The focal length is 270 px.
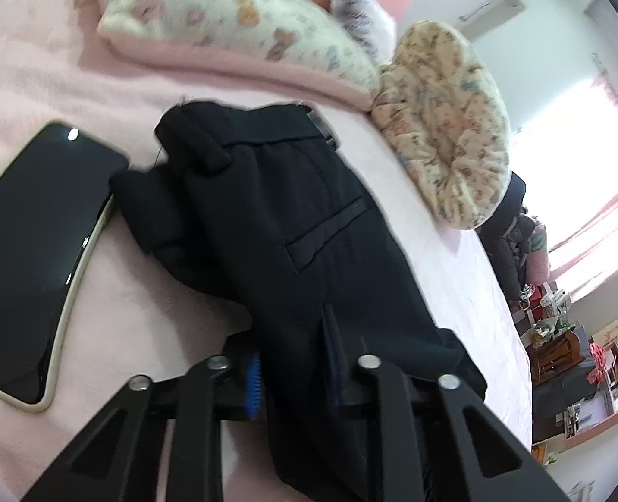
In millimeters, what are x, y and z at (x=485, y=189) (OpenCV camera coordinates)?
(402, -135, 492)

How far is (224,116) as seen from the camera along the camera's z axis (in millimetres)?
128

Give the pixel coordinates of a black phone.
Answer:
(28, 258)

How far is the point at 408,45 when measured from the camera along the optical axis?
47.3 centimetres

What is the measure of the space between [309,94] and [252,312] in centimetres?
38.4

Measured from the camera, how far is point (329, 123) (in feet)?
1.23

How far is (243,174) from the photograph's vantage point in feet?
0.40

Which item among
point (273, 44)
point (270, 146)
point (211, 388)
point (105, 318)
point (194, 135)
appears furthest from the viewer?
point (273, 44)

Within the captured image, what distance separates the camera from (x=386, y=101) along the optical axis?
0.52m

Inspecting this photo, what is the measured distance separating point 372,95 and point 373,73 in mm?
62

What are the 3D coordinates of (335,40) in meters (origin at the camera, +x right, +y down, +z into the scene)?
(0.045, -0.314, 0.304)

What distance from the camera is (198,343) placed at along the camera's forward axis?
4.42 inches

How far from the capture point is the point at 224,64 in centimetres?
20.5

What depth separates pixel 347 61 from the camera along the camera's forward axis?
1.118 ft

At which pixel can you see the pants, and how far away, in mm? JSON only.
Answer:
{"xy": [296, 206], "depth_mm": 143}

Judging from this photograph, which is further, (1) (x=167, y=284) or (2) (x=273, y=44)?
(2) (x=273, y=44)

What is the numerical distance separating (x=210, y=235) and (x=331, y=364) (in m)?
0.07

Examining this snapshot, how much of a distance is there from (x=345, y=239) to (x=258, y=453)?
0.445ft

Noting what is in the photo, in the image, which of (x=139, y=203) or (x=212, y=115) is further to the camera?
(x=212, y=115)
